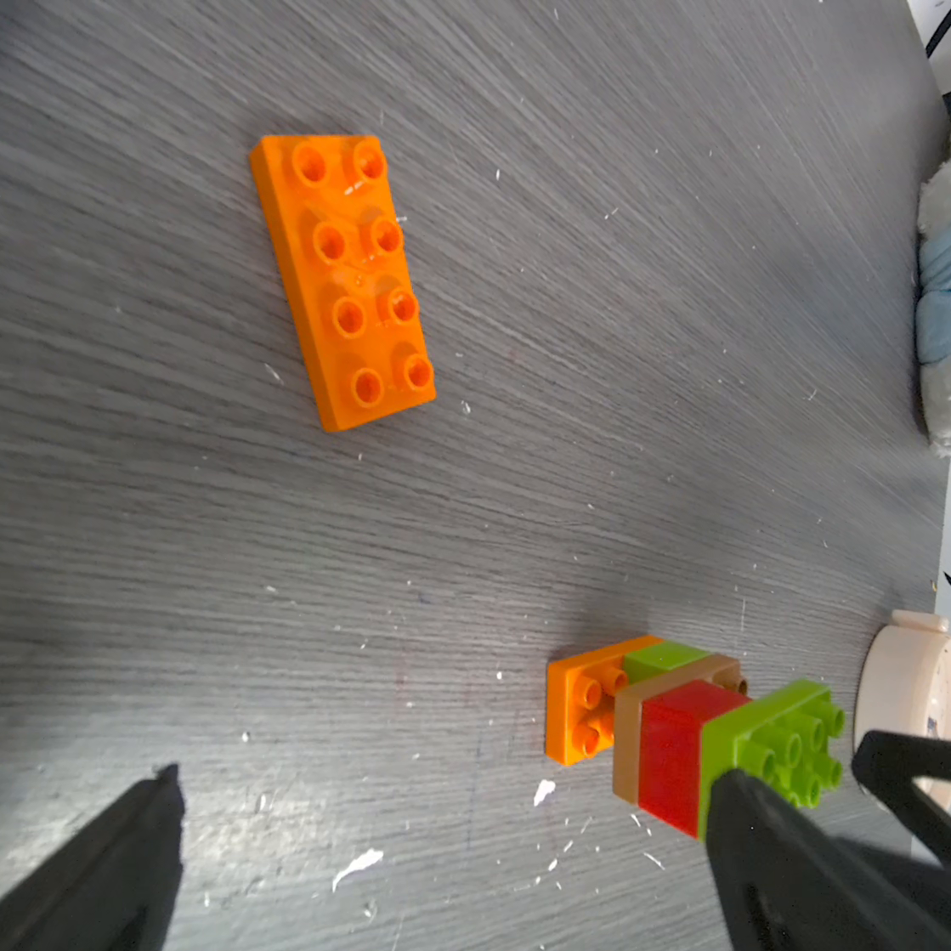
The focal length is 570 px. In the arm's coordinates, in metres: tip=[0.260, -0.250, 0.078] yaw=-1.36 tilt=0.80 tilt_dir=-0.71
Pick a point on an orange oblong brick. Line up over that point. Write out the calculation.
Orange oblong brick: at (322, 175)
Spot straight below the gripper: (280, 704)
Gap right in the image ≈ 0.005 m
Gap up in the image ≈ 0.119 m
Image right, in the arm's axes = (cos(yaw), sin(yaw)) = (cos(-1.36), sin(-1.36)) = (0.209, -0.978)
Image up, in the arm's axes = (-sin(yaw), cos(yaw)) = (0.978, 0.209)
Move = gap right × image right + gap up × image up = 0.005 × (0.209, -0.978) + 0.119 × (0.978, 0.209) = (0.117, 0.020) m
Target = tip + move = (0.260, -0.250) + (0.117, 0.020) = (0.377, -0.230) m
Length of the move = √(0.117² + 0.020²) = 0.119 m
Already lined up (within 0.02 m)? 0.119 ≥ 0.02, so no
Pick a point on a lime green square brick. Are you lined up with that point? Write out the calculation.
Lime green square brick: at (668, 656)
Spot straight below the gripper: (280, 704)
Gap right in the image ≈ 0.141 m
Gap up in the image ≈ -0.010 m (measured in the arm's xy plane; from this camera angle, the point appears above the landing spot)
Image right, in the arm's axes = (cos(yaw), sin(yaw)) = (cos(-1.36), sin(-1.36)) = (0.209, -0.978)
Image up, in the arm's axes = (-sin(yaw), cos(yaw)) = (0.978, 0.209)
Move = gap right × image right + gap up × image up = 0.141 × (0.209, -0.978) + (-0.010) × (0.978, 0.209) = (0.020, -0.140) m
Target = tip + move = (0.260, -0.250) + (0.020, -0.140) = (0.280, -0.390) m
Length of the move = √(0.020² + (-0.140)²) = 0.141 m
Lined up (within 0.02 m)? 0.141 ≥ 0.02, so no
